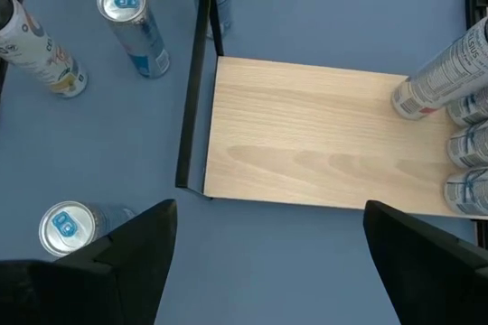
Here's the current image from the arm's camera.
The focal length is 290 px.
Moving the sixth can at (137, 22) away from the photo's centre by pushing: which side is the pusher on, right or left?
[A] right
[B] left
[A]
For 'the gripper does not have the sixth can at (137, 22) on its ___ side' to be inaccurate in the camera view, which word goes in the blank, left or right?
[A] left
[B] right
[A]
